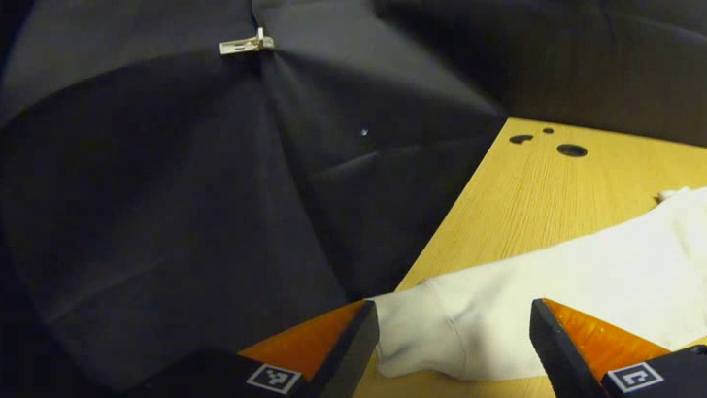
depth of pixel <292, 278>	646 millimetres
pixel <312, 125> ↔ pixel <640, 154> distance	627 millimetres
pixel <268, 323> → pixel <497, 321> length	519 millimetres
